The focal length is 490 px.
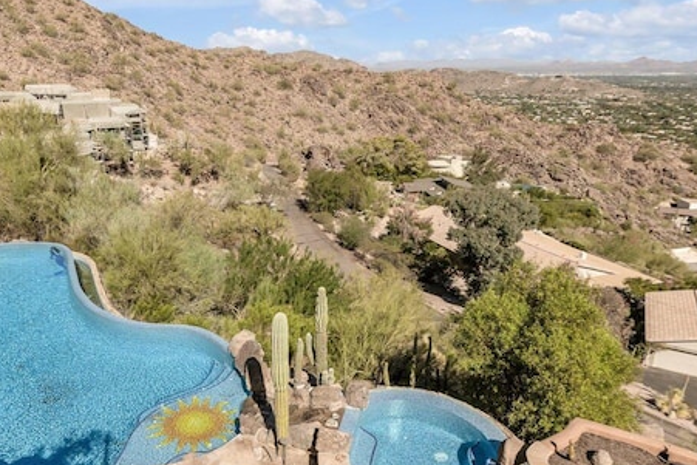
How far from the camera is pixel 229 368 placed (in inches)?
491

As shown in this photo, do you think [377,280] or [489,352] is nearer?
[489,352]

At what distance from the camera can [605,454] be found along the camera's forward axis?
27.8 feet

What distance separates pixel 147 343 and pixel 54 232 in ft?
27.8

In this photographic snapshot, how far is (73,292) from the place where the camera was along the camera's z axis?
15.0 m

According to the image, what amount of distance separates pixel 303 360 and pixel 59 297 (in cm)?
843

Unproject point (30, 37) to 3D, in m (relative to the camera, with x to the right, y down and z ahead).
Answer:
(-26.54, -16.23, 39.11)

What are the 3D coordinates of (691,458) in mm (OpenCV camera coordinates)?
(5702, 3762, 8621)

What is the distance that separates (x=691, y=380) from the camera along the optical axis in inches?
828

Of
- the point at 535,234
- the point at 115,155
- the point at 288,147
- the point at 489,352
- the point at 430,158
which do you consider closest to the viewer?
the point at 489,352

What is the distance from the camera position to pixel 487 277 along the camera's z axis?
24.9 metres

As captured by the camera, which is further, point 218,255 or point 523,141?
point 523,141

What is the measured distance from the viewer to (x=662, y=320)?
2237 centimetres

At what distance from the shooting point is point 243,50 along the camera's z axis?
6547 centimetres

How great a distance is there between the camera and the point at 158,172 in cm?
2898

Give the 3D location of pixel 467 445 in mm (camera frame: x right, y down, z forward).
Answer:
(2560, 4634, 10919)

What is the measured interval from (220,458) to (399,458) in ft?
12.5

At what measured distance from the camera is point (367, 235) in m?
30.0

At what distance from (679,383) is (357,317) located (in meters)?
15.1

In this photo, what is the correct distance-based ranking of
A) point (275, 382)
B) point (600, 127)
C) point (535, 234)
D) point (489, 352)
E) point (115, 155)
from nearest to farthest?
point (275, 382)
point (489, 352)
point (115, 155)
point (535, 234)
point (600, 127)

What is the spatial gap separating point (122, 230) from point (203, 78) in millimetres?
38774

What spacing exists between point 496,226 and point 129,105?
965 inches

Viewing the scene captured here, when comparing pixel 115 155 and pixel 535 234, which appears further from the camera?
pixel 535 234
